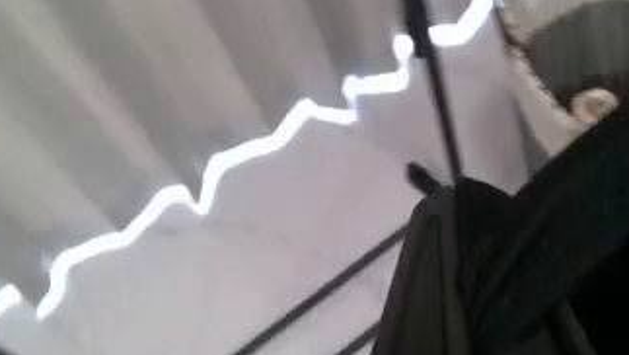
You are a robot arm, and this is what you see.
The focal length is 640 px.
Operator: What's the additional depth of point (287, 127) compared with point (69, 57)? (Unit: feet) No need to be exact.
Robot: 1 foot.
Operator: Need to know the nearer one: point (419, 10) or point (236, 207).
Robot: Point (419, 10).
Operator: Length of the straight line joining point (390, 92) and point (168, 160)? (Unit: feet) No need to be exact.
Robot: 2 feet.
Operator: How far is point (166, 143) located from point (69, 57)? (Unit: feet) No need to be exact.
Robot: 1 foot.
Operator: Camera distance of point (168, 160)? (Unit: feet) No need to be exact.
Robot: 5 feet.
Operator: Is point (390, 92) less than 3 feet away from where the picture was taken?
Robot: No.
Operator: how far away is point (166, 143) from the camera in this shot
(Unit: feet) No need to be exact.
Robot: 5 feet.
